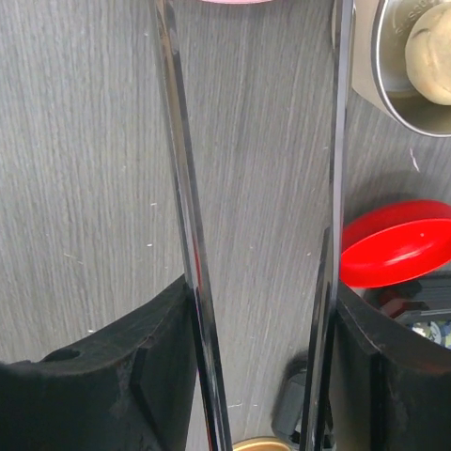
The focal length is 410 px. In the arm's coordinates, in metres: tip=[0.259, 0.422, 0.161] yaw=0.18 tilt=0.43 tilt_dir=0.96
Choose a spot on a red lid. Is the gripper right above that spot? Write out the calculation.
Red lid: pixel (412, 235)
Where the gripper would land: (194, 143)
Gap right in the picture ≈ 0.176 m
Gap up in the picture ≈ -0.098 m
Picture right, in the arm's axes = (cos(yaw), sin(yaw)) = (cos(0.18), sin(0.18)) = (0.984, 0.179)
Picture up, in the arm's axes = (-sin(yaw), cos(yaw)) = (-0.179, 0.984)
Move = gap right × picture right + gap up × picture up = 0.176 × (0.984, 0.179) + (-0.098) × (-0.179, 0.984) = (0.191, -0.065) m
Target = tip + move = (0.259, 0.422) + (0.191, -0.065) = (0.450, 0.357) m
Length of the move = √(0.191² + (-0.065)²) = 0.202 m
Lined up (within 0.02 m)? 0.202 ≥ 0.02, so no
